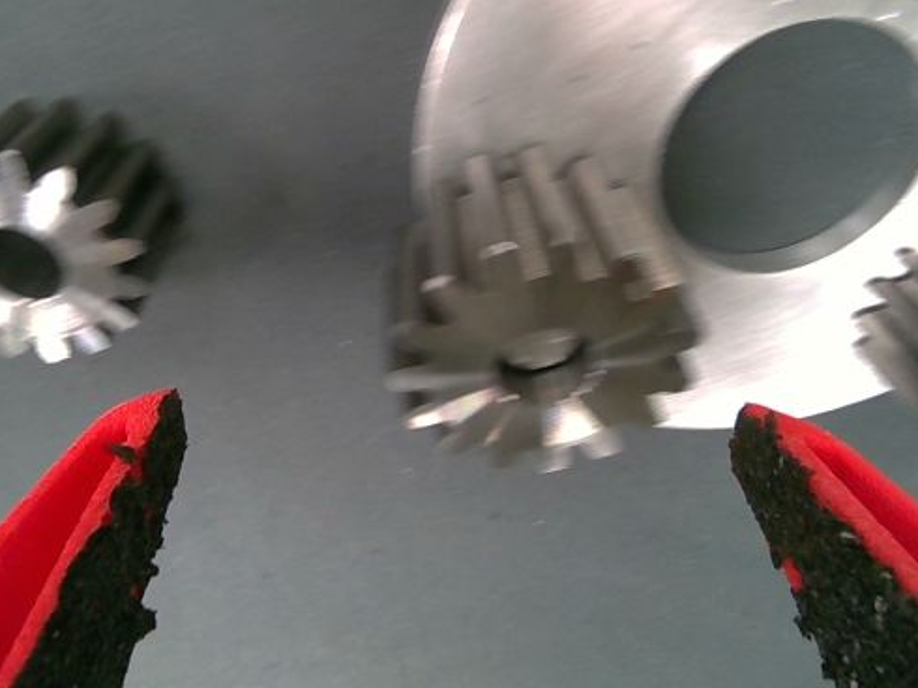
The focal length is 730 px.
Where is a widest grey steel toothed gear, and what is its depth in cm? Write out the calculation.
Pixel: (542, 330)
Endpoints: (400, 285), (693, 334)
Size in pixels = sqrt((693 - 400)**2 + (334 - 285)**2) = 297 px
Physical size ~ 4.6 cm
Distance from the camera = focal length * physical size / size in pixels = 730 * 4.6 / 297 = 11.3 cm
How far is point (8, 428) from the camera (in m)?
0.176
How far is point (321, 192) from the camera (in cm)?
14.2
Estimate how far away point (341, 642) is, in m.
0.226
